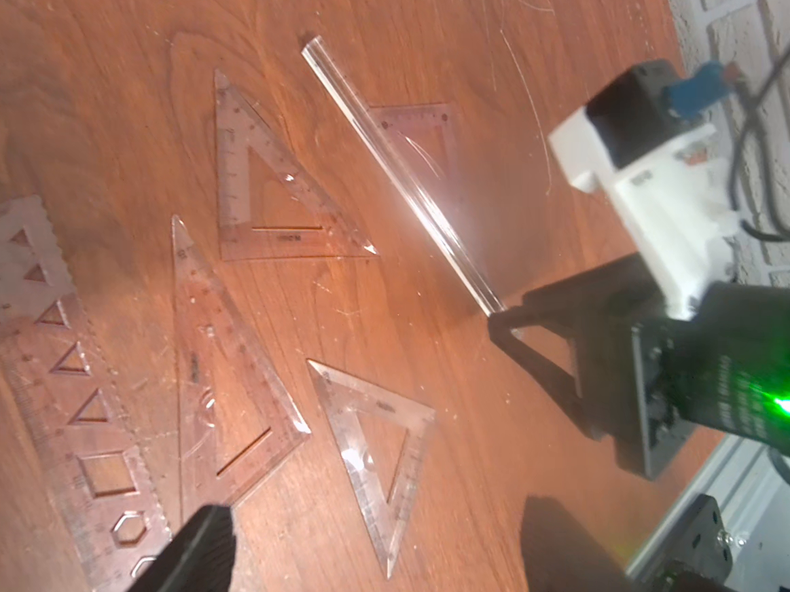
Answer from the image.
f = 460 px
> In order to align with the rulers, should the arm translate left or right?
left
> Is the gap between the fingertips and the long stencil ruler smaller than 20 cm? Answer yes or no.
yes
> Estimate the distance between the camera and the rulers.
21.1 cm
